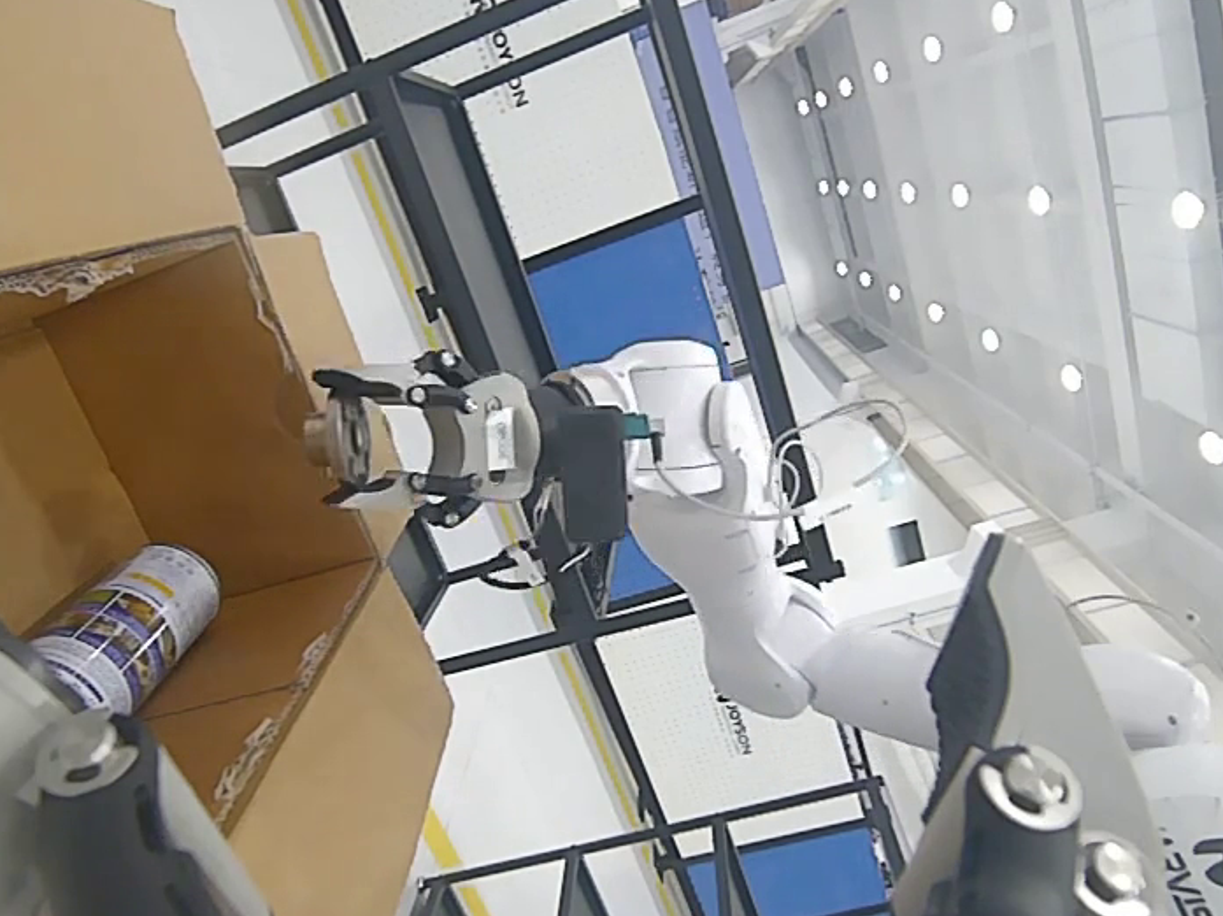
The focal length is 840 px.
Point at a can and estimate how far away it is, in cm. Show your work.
Position in the image: (128, 627)
Edge pixels: (97, 584), (174, 665)
Size in pixels = √((174 - 97)² + (665 - 584)²) = 112 px
Physical size ≈ 6.2 cm
Depth = focal length × physical size / size in pixels = 840 × 6.2 / 112 = 46.5 cm
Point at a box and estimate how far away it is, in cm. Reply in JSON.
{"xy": [42, 350], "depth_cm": 52.2}
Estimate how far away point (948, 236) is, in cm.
618.3
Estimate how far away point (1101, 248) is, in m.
4.927
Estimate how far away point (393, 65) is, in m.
0.925
